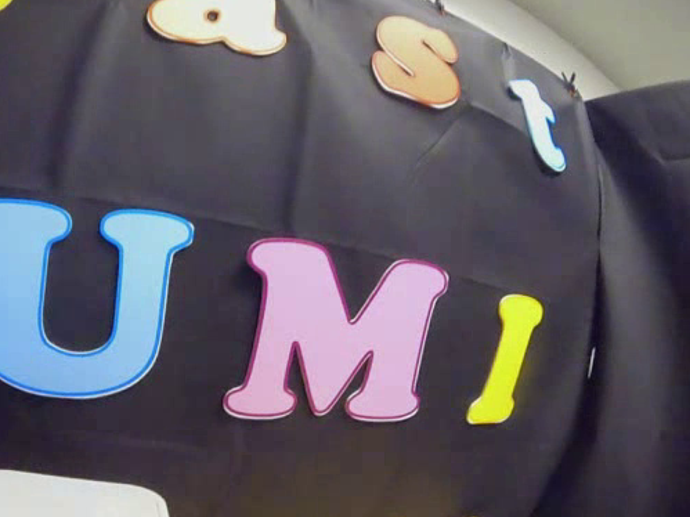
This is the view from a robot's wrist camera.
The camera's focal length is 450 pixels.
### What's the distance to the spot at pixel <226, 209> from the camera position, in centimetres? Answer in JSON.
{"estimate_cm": 64.0}

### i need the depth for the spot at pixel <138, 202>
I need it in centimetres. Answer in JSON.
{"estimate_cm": 58.4}

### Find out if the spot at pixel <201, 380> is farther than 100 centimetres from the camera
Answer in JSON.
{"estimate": false}

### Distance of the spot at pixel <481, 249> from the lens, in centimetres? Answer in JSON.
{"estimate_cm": 83.9}

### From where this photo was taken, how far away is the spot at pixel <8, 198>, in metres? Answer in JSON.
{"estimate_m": 0.491}

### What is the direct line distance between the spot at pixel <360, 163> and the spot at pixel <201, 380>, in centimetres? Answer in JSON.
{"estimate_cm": 47.6}

